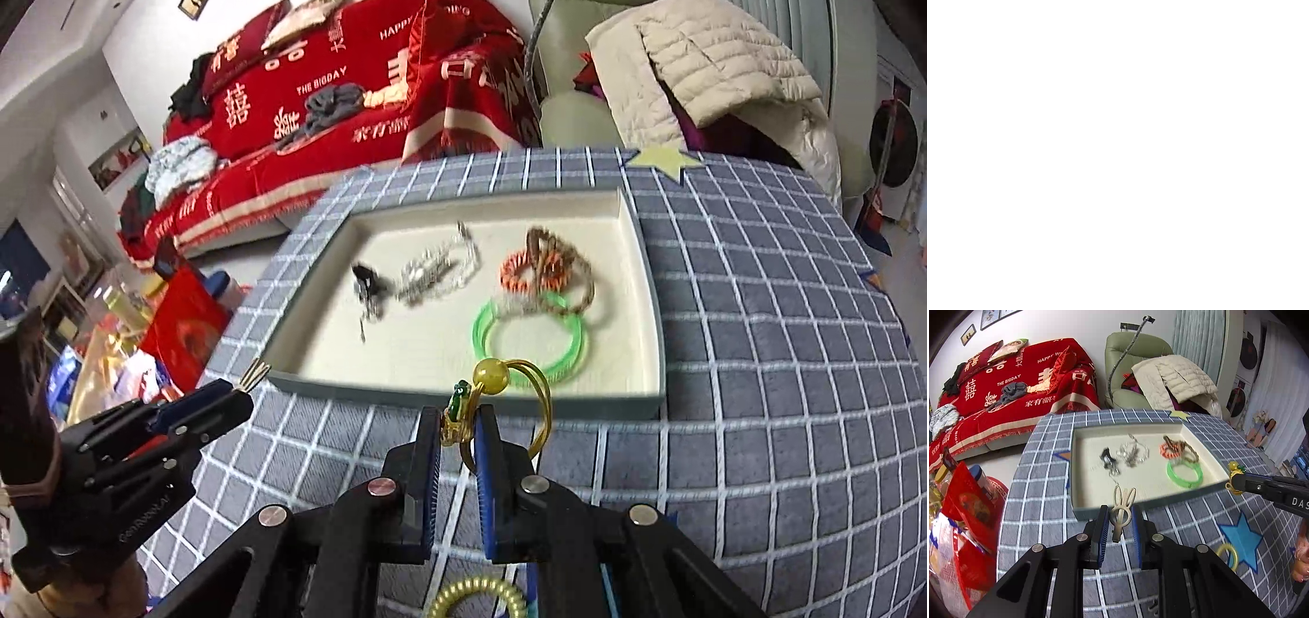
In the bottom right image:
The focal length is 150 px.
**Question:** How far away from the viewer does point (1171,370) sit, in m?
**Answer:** The depth is 0.630 meters.

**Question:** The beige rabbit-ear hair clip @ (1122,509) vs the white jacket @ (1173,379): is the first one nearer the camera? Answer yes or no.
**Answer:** yes

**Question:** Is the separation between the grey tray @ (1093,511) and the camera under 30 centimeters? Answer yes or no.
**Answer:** yes

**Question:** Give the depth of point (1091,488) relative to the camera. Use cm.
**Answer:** Estimated at 23.9 centimeters.

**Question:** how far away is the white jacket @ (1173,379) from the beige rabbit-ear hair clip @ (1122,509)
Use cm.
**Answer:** Straight line: 77.3 centimeters.

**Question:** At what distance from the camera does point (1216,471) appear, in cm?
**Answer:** 27.3 centimeters or so.

